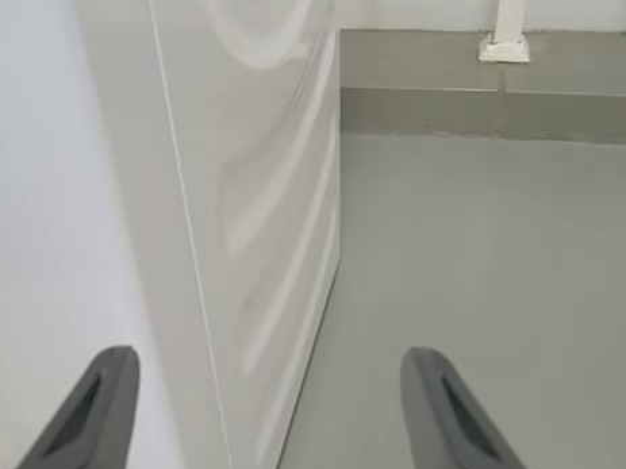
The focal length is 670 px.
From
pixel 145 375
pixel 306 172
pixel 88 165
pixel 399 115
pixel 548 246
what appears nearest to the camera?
pixel 88 165

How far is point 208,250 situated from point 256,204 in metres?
0.070

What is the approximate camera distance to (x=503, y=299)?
0.655 metres

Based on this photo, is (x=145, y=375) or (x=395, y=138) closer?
(x=145, y=375)

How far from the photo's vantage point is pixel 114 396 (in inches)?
3.31

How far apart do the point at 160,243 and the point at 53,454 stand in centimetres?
17.5

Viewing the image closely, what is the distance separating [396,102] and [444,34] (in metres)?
0.175

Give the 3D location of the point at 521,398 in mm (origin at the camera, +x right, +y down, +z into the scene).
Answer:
(170, 135, 560)

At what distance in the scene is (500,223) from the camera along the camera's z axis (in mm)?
747

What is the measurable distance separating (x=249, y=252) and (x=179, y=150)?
11.7cm

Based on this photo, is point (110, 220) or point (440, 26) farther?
point (440, 26)

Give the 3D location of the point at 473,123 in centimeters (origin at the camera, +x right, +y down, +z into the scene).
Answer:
(20.4, -14.3, 88.2)

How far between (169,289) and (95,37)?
107mm

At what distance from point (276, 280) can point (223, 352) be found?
0.105m

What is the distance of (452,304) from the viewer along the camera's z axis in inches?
25.63

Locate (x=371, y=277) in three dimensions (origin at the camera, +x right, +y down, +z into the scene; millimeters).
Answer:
(57, 44, 684)

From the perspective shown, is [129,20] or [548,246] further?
[548,246]

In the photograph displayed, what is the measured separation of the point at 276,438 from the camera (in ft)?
1.579

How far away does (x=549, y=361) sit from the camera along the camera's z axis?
0.591 meters

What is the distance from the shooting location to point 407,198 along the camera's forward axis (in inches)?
31.11

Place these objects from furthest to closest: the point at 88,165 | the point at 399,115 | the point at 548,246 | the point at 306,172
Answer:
the point at 399,115 → the point at 548,246 → the point at 306,172 → the point at 88,165

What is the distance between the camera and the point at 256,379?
1.304 feet

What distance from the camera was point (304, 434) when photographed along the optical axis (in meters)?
0.530
